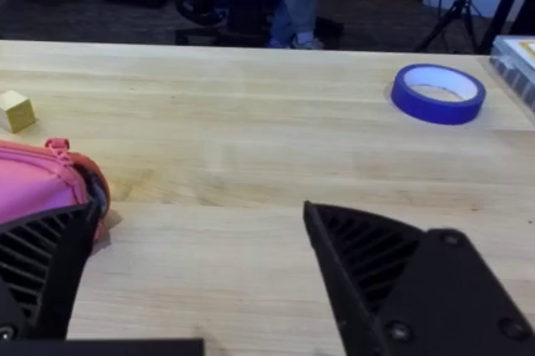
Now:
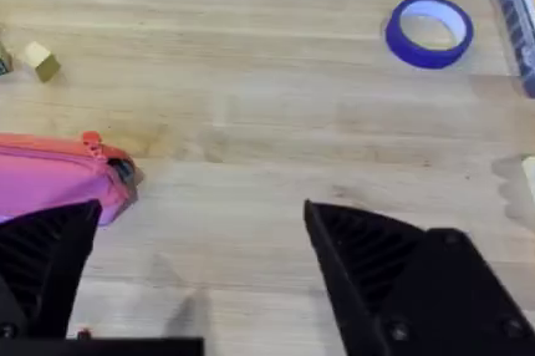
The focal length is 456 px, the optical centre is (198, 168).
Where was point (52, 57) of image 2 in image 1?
[29, 105]
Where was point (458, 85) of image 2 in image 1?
[483, 138]
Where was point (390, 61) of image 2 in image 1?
[402, 119]
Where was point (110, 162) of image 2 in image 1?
[76, 166]
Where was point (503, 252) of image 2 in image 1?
out of view
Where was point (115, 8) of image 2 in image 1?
[104, 78]
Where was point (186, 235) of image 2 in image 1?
[173, 286]
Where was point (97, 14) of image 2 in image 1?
[85, 82]
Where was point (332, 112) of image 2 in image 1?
[348, 160]
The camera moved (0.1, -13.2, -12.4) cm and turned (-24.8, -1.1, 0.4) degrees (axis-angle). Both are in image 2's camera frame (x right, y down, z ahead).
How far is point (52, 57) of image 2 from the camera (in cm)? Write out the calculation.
Same point in image 1: (29, 105)
Lens distortion: small
Without the rotation = (29, 105) rotated by (24.8, 1.1, -0.4) degrees = (9, -121)
Shift in y = -121 - 57 = -178 px
Pixels from centre = -121 - 168 = -289 px
Depth = (focal length * move down - pixels from centre * move ahead) / shift = (456 * (-13.2) - (-289) * (-12.4)) / (-178) = (-6019.2 - 3583.6) / (-178) = -9602.8 / (-178) = 53.9 cm
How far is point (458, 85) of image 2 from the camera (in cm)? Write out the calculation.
Same point in image 1: (483, 138)
Lens distortion: small
Without the rotation = (483, 138) rotated by (24.8, 1.1, -0.4) degrees = (535, -85)
Shift in y = -85 - 85 = -170 px
Pixels from centre = -85 - 168 = -253 px
Depth = (focal length * move down - pixels from centre * move ahead) / shift = (456 * (-13.2) - (-253) * (-12.4)) / (-170) = (-6019.2 - 3137.2) / (-170) = -9156.4 / (-170) = 53.9 cm
